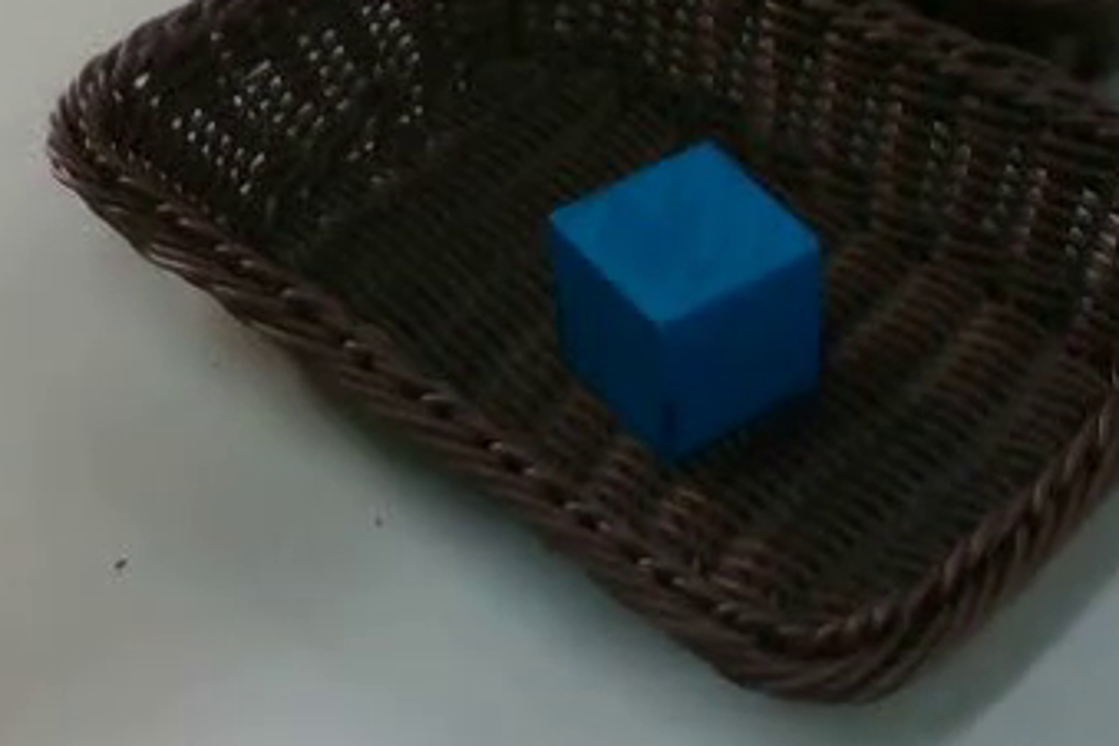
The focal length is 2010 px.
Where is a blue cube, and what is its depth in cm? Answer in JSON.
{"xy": [684, 269], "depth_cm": 48.0}
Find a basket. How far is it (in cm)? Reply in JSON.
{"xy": [341, 140], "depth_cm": 58.8}
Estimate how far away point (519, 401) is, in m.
0.52
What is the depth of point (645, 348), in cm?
48.0
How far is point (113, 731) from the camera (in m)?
0.47
